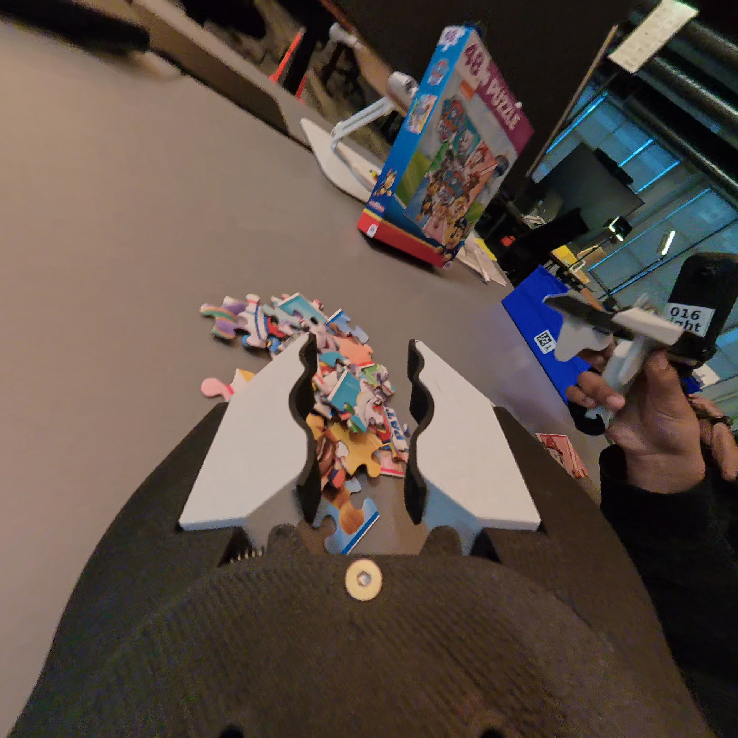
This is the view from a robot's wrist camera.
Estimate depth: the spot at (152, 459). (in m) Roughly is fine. roughly 0.14 meters
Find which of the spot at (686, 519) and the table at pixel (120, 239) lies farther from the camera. the spot at (686, 519)
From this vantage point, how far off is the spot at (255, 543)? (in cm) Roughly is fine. roughly 6 centimeters
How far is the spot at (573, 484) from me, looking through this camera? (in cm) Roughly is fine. roughly 7 centimeters
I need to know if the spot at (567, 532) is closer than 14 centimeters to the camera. yes
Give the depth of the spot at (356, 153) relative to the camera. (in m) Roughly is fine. roughly 0.57 meters
